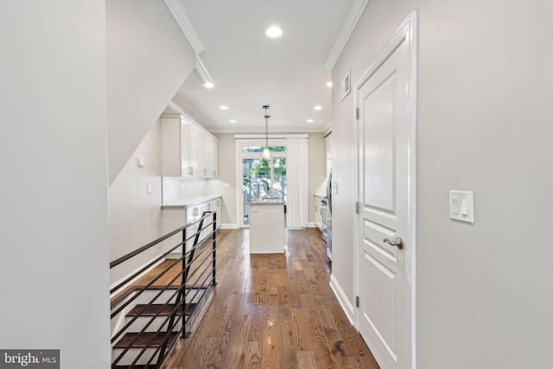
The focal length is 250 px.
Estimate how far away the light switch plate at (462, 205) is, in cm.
98.0
